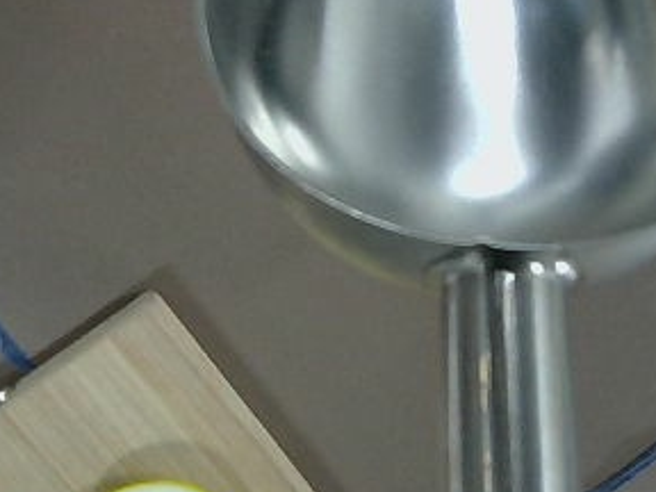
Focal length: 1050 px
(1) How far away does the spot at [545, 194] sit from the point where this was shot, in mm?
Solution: 152 mm.
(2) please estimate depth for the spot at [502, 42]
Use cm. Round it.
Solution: 16 cm.
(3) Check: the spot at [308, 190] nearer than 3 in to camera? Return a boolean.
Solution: False
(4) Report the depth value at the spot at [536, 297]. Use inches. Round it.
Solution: 5 in.
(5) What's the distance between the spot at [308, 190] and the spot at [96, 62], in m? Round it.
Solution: 0.27 m.
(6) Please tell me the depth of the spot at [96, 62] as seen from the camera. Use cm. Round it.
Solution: 39 cm.
